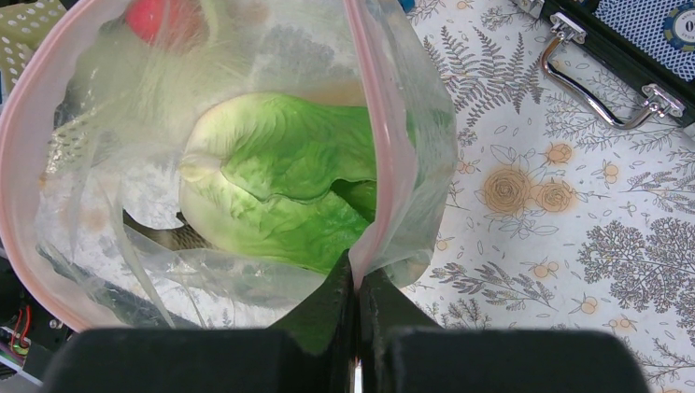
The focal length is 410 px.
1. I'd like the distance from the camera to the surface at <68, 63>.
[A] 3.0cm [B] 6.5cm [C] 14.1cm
C
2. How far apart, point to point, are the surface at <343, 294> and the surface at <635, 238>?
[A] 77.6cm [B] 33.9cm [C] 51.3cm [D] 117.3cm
B
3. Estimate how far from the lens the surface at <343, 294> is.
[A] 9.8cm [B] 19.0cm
A
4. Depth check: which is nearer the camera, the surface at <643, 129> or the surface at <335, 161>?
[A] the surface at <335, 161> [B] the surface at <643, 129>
A
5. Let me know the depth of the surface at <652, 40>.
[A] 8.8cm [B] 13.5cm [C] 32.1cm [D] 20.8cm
C
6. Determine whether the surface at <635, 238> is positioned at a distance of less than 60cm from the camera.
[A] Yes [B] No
A
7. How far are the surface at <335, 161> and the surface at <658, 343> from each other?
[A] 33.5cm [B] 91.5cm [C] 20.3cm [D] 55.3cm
A
